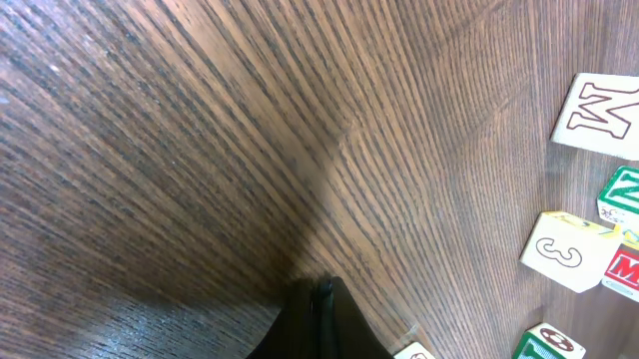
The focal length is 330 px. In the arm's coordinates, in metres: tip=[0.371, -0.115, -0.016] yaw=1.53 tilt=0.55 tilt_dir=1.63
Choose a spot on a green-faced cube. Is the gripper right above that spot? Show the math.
Green-faced cube: pixel (617, 200)
Where the gripper would land: (311, 287)
Offset right in the image ≈ 0.222 m
Offset up in the image ≈ -0.023 m, after correcting for the viewing angle (in raw pixels, the point is above the landing spot)
Image right, in the arm's axes = (cos(yaw), sin(yaw)) = (cos(1.53), sin(1.53)) = (0.041, 0.999)
Image up, in the arm's axes = (-sin(yaw), cos(yaw)) = (-0.999, 0.041)
Move = offset right × image right + offset up × image up = 0.222 × (0.041, 0.999) + (-0.023) × (-0.999, 0.041) = (0.032, 0.221) m
New position = tip + move = (0.371, -0.115) + (0.032, 0.221) = (0.403, 0.106) m
Length of the move = √(0.032² + 0.221²) = 0.223 m
Lined up (within 0.02 m)? 0.223 ≥ 0.02, so no
